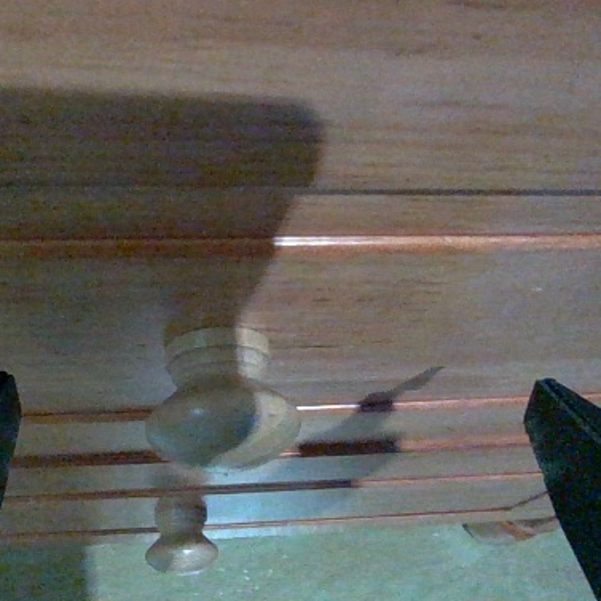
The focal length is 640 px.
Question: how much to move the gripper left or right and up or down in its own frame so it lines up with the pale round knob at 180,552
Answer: left 0.8 inches and down 5.0 inches

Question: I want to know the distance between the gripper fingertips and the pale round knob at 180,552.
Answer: approximately 5.7 inches

